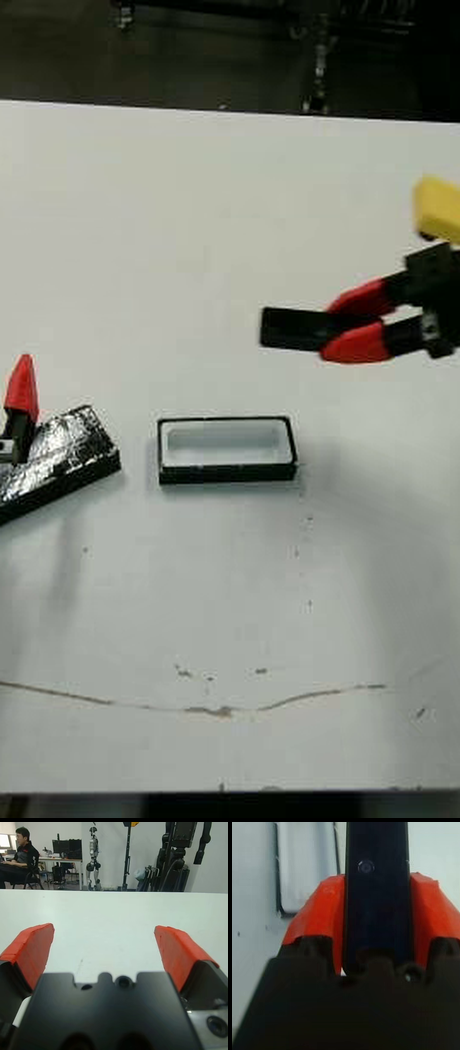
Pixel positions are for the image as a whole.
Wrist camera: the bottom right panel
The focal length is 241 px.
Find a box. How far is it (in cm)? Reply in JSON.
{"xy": [305, 849], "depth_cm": 20.8}
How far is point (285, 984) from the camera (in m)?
0.055
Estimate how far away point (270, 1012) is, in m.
0.049
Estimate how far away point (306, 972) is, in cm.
5.8
